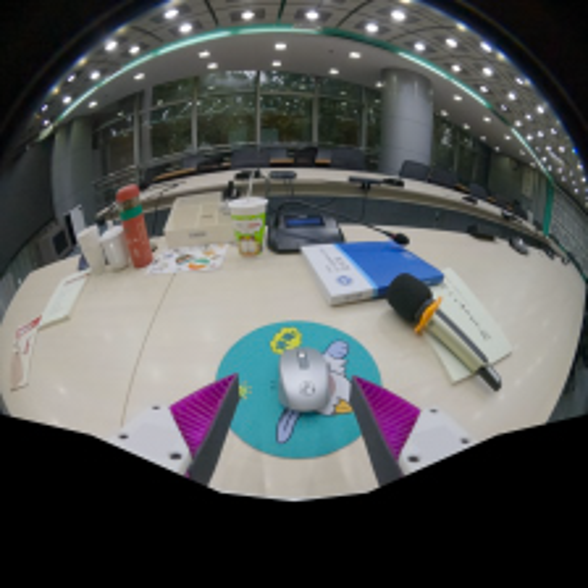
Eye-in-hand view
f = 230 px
Tell me how far into the scene the round teal mat near column 295, row 387 sits, measured from the camera.
~0.244 metres
What distance is there between the orange bottle near column 135, row 227 and the round teal mat near column 295, row 387?
~0.534 metres
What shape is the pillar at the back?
A cylinder.
the blue book near column 395, row 266 further than 0.2 metres from cam
True or false?
true
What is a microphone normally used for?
It is used to pick up sound, such as a person's voice, for recording or amplifying.
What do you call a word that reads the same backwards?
A palindrome.
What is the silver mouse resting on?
The silver mouse is on a teal mat with a cartoon design.
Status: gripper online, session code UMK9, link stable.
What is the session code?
The session code is UMK9.
